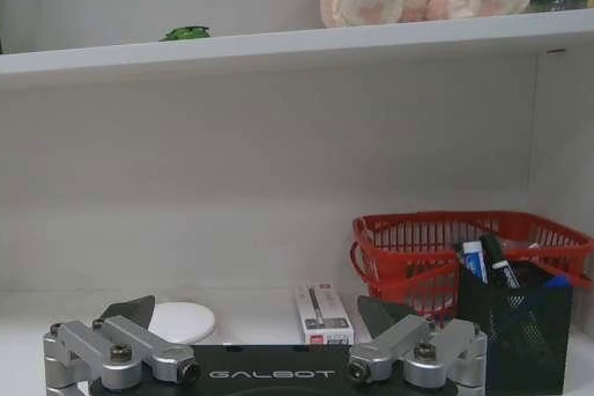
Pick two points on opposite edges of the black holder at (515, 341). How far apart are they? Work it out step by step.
Actual size ≈ 12.9 cm
Edges: (515, 262), (515, 395)
Size in the image = 395 − 262 = 133 px
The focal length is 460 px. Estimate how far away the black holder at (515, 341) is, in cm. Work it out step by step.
Distance from the camera = focal length × actual size ÷ size in the image = 460 × 12.9 ÷ 133 = 44.6 cm
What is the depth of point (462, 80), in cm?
61.8
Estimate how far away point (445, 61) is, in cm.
61.3
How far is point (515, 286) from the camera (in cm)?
44.2
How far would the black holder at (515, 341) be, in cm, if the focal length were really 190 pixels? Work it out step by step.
Distance from the camera = focal length × actual size ÷ size in the image = 190 × 12.9 ÷ 133 = 18.4 cm
